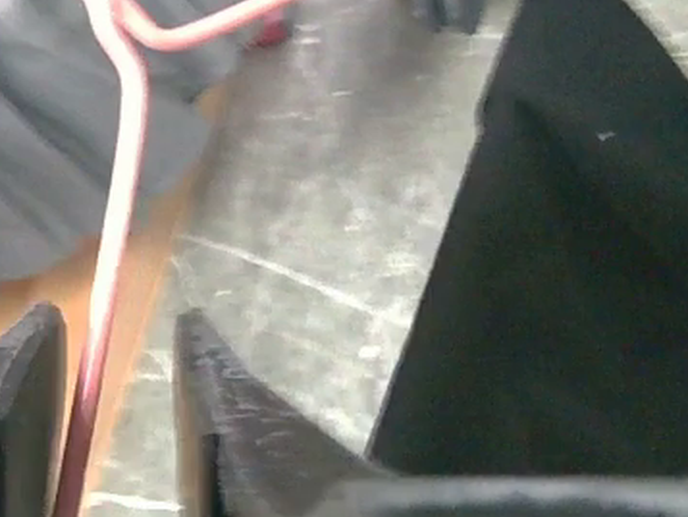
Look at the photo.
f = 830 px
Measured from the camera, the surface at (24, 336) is 118 millimetres away.
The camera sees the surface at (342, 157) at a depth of 648 millimetres.
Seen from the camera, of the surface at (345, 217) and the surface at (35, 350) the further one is the surface at (345, 217).
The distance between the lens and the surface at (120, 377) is 621 millimetres.
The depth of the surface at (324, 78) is 697 millimetres.
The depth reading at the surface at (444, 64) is 653 millimetres.
